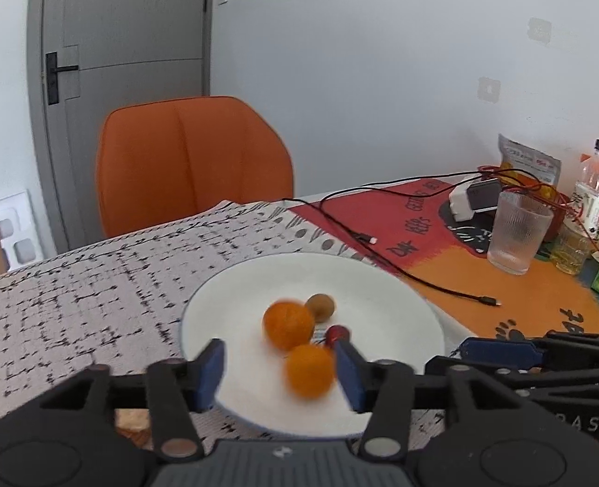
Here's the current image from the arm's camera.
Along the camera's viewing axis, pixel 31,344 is twenty-four centimetres out.
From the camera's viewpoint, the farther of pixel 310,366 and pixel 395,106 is pixel 395,106.
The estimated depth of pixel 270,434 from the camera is twenty-one centimetres.
